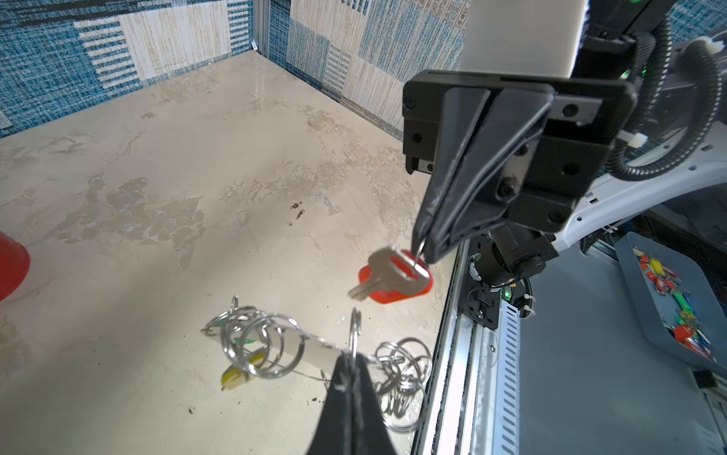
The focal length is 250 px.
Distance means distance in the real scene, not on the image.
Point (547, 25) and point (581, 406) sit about 21.4 inches from each other.
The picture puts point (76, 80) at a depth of 17.6 inches.
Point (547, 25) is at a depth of 4.3 inches.
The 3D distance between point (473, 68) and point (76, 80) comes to 25.4 inches.
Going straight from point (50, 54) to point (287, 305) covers 20.9 inches.
